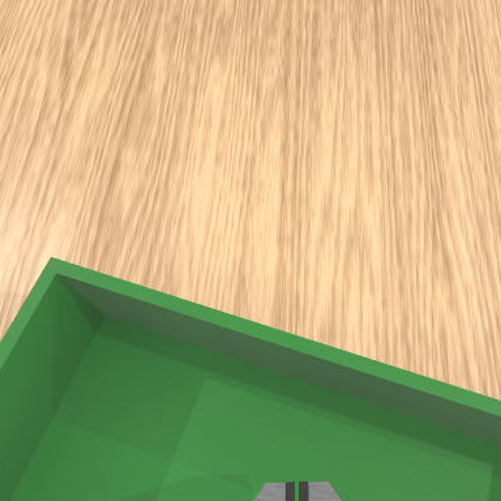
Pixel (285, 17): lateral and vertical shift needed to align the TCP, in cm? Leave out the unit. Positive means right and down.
(-0.5, -15.7)
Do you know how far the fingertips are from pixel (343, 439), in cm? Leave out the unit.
3.4
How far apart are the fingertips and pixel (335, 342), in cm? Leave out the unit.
5.8
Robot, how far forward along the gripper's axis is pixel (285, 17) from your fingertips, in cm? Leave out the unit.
14.4
